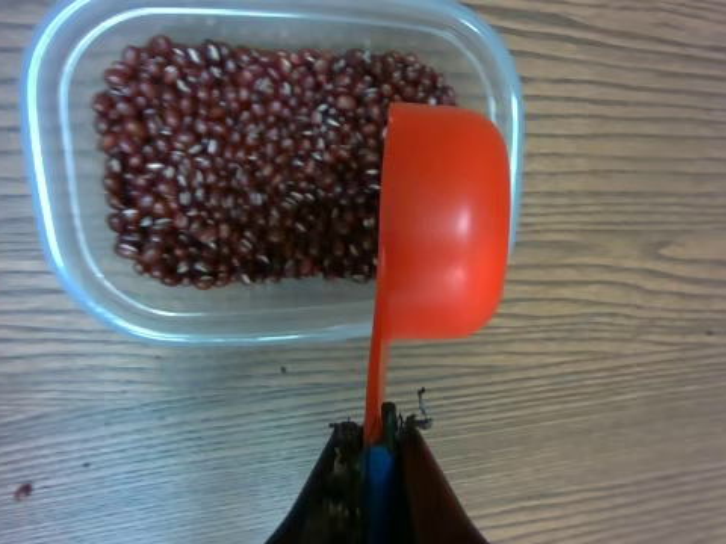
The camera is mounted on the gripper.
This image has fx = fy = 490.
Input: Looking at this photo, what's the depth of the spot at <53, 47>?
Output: The camera is separated from the spot at <53, 47> by 14 cm.
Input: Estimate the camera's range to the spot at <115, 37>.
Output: Relative to the camera, the spot at <115, 37> sits at a depth of 15 cm.
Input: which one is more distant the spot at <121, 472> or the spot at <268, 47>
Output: Of the two, the spot at <121, 472> and the spot at <268, 47>, the farther is the spot at <121, 472>.
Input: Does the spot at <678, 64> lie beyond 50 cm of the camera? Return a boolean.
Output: False
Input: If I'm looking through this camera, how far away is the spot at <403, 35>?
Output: The estimated depth of the spot at <403, 35> from the camera is 17 cm.
